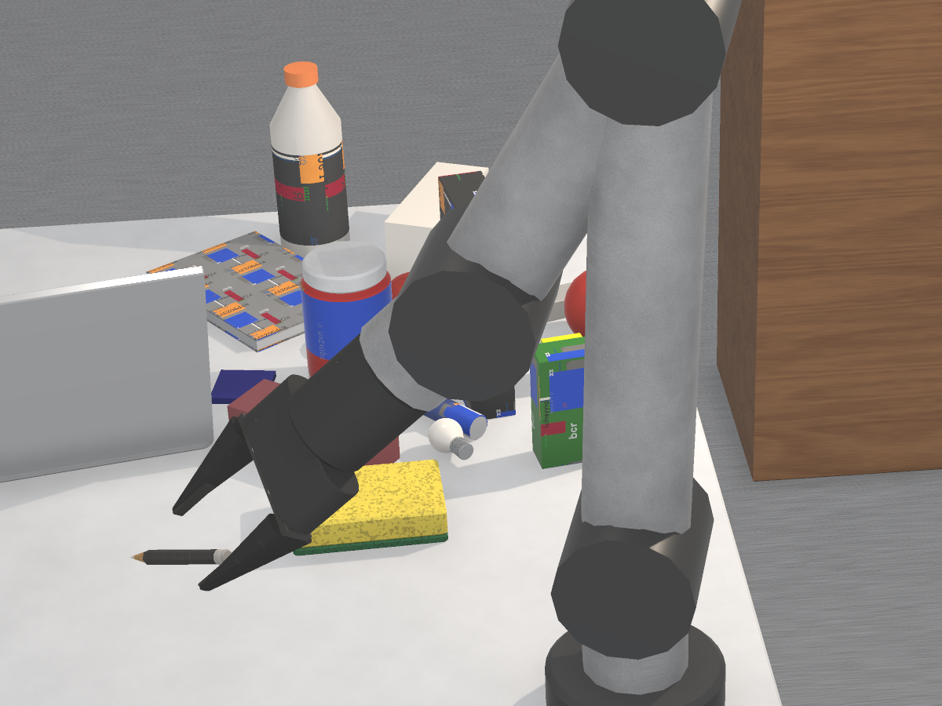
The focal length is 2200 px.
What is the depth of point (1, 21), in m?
4.98
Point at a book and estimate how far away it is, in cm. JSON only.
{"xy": [250, 289], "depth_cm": 194.9}
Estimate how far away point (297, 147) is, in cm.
196.6
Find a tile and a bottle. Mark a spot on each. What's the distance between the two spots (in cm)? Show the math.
Tile: at (237, 383), depth ≈ 181.8 cm
Bottle: at (308, 165), depth ≈ 197.5 cm
Offset in the image plane ≈ 20.0 cm
Depth offset = 197.5 - 181.8 = 15.7 cm
Straight-line distance = √(offset in the image plane² + depth offset²) = √(20.0² + 15.7²) = 25.4 cm
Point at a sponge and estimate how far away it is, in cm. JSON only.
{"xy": [386, 511], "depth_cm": 160.3}
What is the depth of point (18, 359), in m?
1.60
